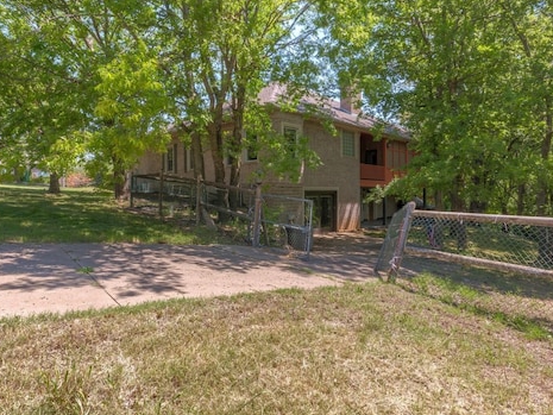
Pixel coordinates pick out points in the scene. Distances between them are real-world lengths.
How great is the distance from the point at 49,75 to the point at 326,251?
9.27 meters

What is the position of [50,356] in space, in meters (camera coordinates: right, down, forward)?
(-1.70, 1.12, 2.88)

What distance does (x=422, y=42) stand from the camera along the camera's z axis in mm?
12419

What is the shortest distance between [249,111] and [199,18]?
13.5ft

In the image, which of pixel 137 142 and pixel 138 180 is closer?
pixel 137 142

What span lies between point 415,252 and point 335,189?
38.8 ft

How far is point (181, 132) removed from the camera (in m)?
12.1

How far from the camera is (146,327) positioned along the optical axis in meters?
3.48

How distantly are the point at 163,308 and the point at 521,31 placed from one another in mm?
13717

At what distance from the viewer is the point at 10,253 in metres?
6.28

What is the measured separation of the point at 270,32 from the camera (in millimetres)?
10021

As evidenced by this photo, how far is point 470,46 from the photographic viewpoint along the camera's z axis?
11.2 meters

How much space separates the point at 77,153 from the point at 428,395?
603 centimetres

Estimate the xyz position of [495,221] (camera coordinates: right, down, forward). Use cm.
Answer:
(298, 19, 493)

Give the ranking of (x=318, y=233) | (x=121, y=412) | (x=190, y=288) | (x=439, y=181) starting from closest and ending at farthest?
(x=121, y=412)
(x=190, y=288)
(x=439, y=181)
(x=318, y=233)

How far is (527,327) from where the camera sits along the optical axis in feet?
14.6

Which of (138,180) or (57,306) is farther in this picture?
(138,180)

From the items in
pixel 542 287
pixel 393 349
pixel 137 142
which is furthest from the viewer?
pixel 542 287

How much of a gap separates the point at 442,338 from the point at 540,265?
4.91 meters

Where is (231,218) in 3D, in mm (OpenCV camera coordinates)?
(-1425, 326, 11803)

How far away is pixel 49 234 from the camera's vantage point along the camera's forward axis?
8.07 meters

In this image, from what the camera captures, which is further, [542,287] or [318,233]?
[318,233]

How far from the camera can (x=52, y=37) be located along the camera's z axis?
853 centimetres
